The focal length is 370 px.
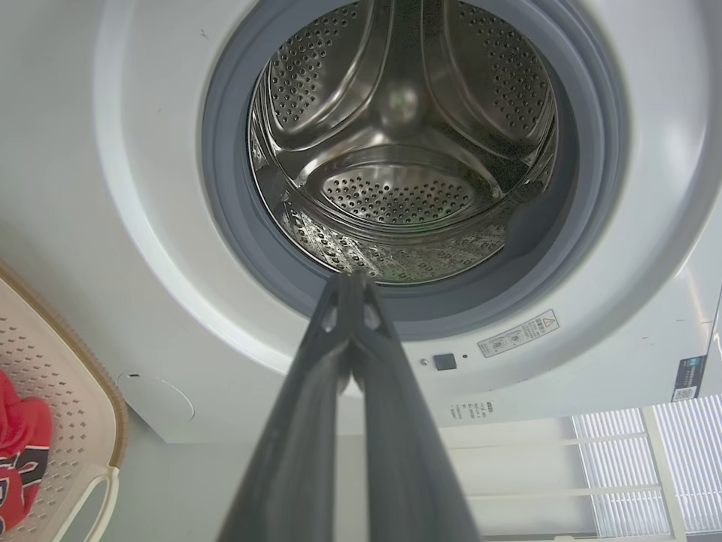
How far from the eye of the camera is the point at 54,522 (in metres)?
0.333

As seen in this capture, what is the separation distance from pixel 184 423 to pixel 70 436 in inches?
6.27

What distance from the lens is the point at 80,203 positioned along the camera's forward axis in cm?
33.7

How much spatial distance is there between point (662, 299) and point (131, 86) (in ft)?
1.581

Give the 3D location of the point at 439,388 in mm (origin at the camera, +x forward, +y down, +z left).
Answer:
(430, 135, -90)

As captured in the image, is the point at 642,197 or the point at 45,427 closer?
the point at 642,197

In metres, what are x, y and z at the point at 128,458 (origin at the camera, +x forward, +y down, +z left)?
(0.537, 0.275, 0.340)

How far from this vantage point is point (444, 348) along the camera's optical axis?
41.0 centimetres

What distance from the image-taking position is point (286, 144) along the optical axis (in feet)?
2.278

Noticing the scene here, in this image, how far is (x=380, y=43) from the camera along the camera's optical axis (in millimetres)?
571

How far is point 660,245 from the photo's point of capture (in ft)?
0.999

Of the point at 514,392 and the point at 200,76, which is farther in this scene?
the point at 514,392

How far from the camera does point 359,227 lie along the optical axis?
30.18 inches

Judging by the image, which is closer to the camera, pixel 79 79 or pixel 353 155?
pixel 79 79

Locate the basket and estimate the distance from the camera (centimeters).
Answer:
[28, 330], 34.7 centimeters

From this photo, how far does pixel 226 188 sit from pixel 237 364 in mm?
214

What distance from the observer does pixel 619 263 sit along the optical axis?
322 millimetres

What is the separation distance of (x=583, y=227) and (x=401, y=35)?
1.411ft
